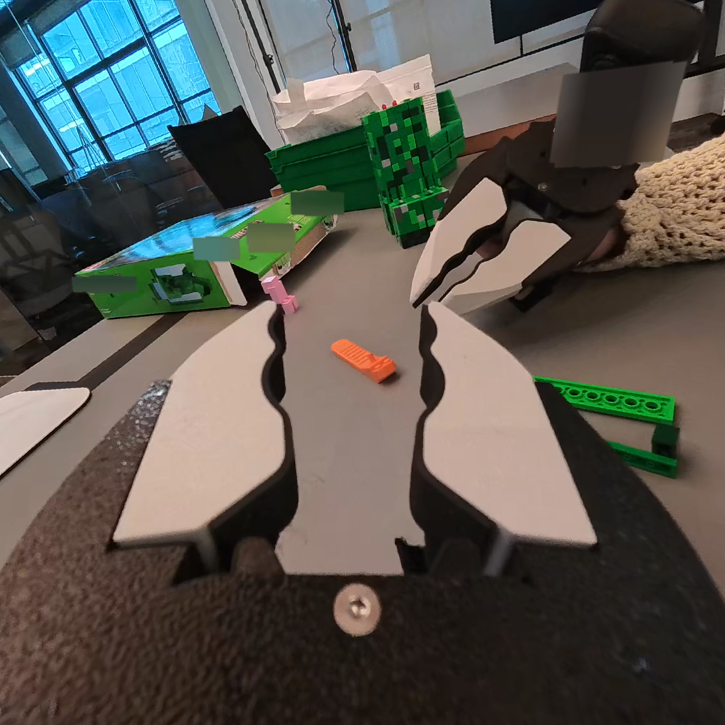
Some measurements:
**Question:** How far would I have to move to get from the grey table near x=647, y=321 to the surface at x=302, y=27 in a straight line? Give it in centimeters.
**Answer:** Best guess: 466.3cm.

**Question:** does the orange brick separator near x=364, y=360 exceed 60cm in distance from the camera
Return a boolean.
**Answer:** False

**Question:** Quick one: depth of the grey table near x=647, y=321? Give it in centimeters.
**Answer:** The depth is 24.5cm.

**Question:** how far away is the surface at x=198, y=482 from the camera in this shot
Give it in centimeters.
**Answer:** I'd estimate 7.0cm.

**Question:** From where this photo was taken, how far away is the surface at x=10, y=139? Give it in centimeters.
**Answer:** 396.3cm or so.

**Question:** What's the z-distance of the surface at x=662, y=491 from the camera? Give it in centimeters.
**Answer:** Somewhere near 16.4cm.

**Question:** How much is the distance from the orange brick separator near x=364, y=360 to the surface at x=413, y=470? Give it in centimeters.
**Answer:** About 20.9cm apart.

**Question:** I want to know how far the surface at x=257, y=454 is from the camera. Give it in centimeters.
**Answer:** It's roughly 7.5cm from the lens.

